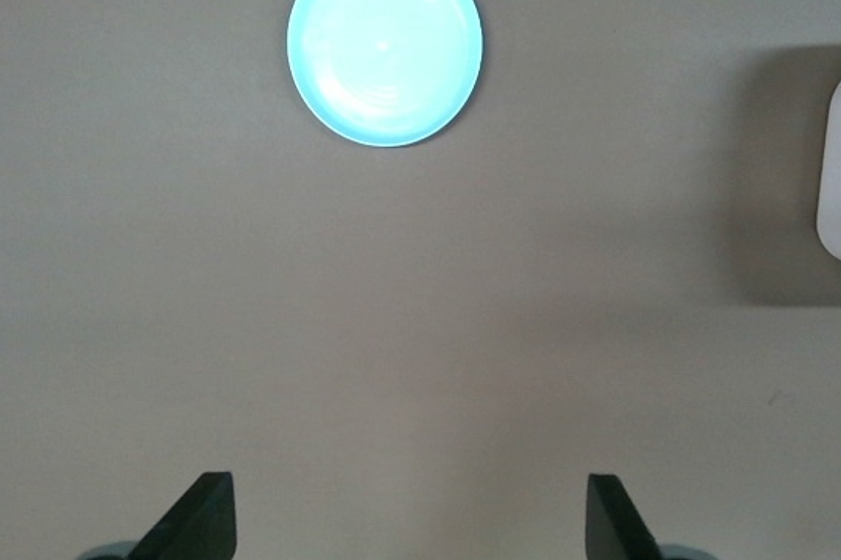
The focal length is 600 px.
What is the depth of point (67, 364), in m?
0.66
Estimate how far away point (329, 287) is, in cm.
63.4
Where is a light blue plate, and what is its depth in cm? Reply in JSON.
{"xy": [386, 42], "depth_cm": 57.3}
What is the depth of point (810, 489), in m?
0.67
